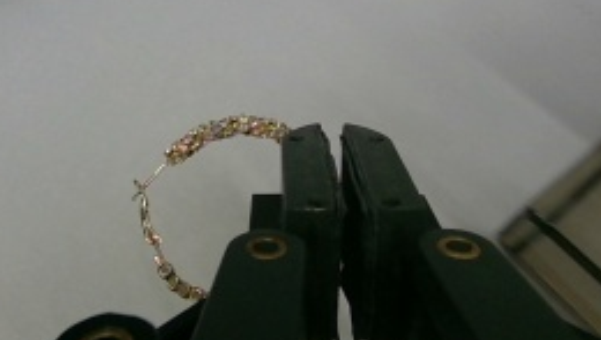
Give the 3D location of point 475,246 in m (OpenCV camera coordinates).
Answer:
(0.024, 0.010, 0.071)

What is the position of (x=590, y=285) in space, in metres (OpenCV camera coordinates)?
(0.088, 0.035, 0.156)

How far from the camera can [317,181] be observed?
82mm

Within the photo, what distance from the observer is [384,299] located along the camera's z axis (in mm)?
77

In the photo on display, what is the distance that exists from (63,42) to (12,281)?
0.099m

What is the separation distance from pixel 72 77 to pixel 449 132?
0.487 ft

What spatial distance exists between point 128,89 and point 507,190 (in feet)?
0.474

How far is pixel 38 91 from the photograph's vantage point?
197 millimetres

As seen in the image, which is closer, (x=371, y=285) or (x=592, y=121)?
(x=371, y=285)

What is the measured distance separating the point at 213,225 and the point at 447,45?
113mm

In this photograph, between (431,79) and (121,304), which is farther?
(431,79)

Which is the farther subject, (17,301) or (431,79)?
(431,79)

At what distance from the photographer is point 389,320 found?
78 mm

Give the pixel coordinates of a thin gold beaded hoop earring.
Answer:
(183, 193)

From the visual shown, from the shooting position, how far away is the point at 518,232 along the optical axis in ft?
0.538

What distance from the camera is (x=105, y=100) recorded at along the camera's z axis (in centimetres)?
19.3

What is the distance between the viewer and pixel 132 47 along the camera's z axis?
0.203m

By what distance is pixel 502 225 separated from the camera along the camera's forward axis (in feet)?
0.544
